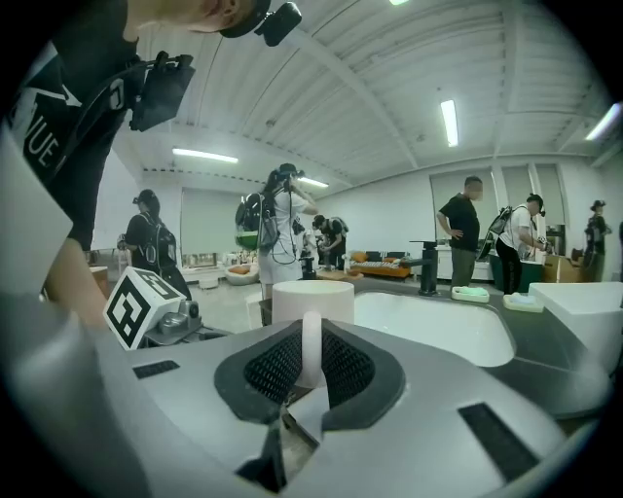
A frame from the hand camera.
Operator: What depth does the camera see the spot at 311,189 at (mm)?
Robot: 4754 mm
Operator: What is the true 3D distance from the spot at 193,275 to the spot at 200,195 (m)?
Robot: 2.17 m
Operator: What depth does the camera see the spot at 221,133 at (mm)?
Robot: 1891 mm
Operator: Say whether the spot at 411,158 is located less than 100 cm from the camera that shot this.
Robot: no
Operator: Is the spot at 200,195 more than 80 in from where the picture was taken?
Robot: yes
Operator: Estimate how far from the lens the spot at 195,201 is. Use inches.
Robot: 129 in
